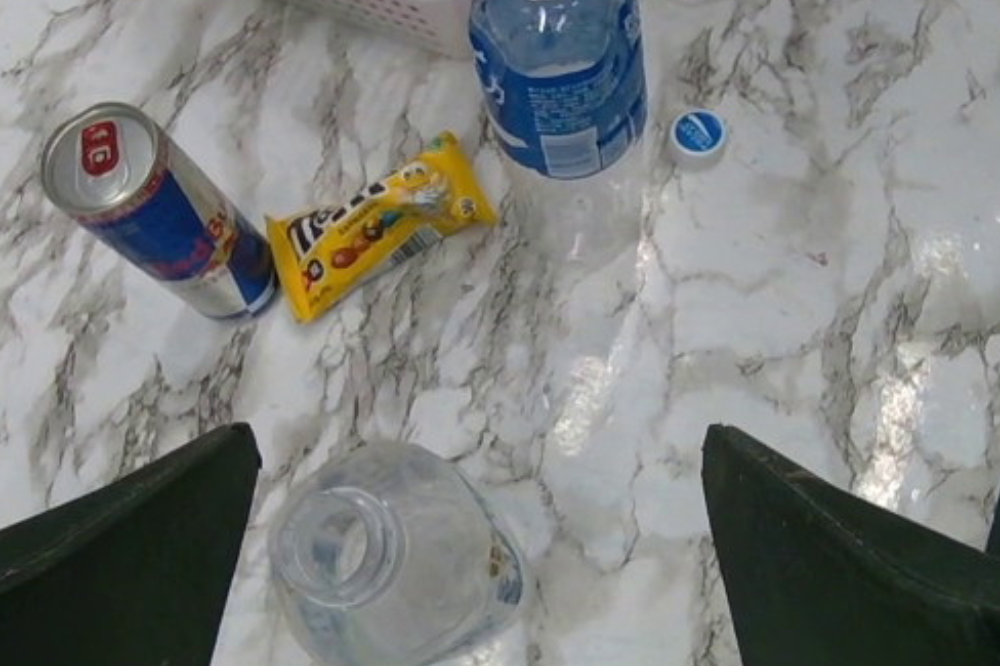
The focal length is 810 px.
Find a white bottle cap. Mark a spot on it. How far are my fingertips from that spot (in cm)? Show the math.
Where the fingertips would meet: pixel (475, 445), depth ≈ 14.9 cm
White bottle cap: pixel (697, 134), depth ≈ 42.5 cm
Forward = object depth − fingertip depth = 42.5 − 14.9 = 27.6 cm
Right of the fingertips ≈ 10.6 cm
Down from the fingertips ≈ -13.0 cm
Distance = √(forward² + right² + down²) = √(27.6² + 10.6² + (-13.0)²) = 32.3 cm
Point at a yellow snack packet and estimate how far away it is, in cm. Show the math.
Pixel: (328, 251)
Edge pixels: (279, 273), (474, 178)
Apparent size = √((474 − 279)² + (273 − 178)²) = 217 px
True size ≈ 11.5 cm
Depth = focal length × true size / apparent size = 810 × 11.5 / 217 = 42.9 cm
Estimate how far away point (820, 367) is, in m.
0.39
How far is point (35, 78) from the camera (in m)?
0.51
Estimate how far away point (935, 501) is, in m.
0.37
